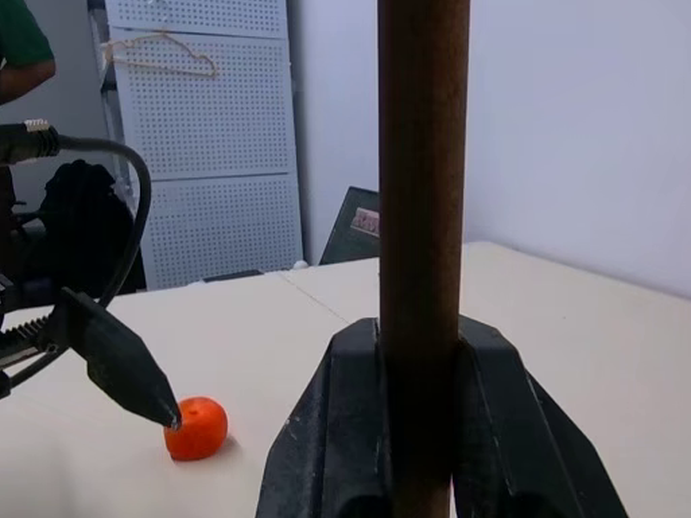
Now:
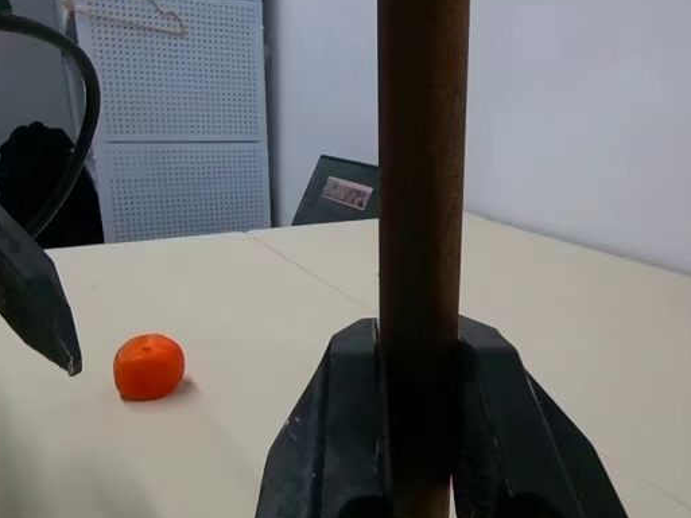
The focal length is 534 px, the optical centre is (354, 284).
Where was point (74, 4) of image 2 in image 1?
[114, 55]
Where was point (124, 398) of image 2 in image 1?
[175, 459]
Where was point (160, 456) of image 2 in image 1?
out of view
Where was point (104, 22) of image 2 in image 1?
[141, 69]
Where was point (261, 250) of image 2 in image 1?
[295, 293]
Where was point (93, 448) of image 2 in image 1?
[150, 510]
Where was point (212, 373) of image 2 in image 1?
[253, 430]
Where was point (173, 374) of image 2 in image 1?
[217, 433]
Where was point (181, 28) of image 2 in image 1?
[212, 70]
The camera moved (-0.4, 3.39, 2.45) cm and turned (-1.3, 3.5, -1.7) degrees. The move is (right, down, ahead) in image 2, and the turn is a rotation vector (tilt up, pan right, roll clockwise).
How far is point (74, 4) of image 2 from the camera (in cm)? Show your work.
In image 1: (114, 55)
Lens distortion: small
Without the rotation = (114, 55) rotated by (1.3, -3.5, 1.7) degrees = (78, 26)
Disparity in y = 26 − 4 = 22 px
Pixels from centre = 26 − 284 = -258 px
Depth = (focal length × move down − pixels from centre × move ahead) ÷ disparity = (534 × 3.39 − (-258) × 2.45) ÷ 22 = (1810.26 − (-632.1)) ÷ 22 = 2442.36 ÷ 22 = 111.0 cm
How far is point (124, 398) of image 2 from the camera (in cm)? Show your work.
In image 1: (175, 459)
Lens distortion: small
Without the rotation = (175, 459) rotated by (1.3, -3.5, 1.7) degrees = (134, 444)
Disparity in y = 444 − 398 = 46 px
Pixels from centre = 444 − 284 = 160 px
Depth = (focal length × move down − pixels from centre × move ahead) ÷ disparity = (534 × 3.39 − 160 × 2.45) ÷ 46 = (1810.26 − 392) ÷ 46 = 1418.26 ÷ 46 = 30.8 cm
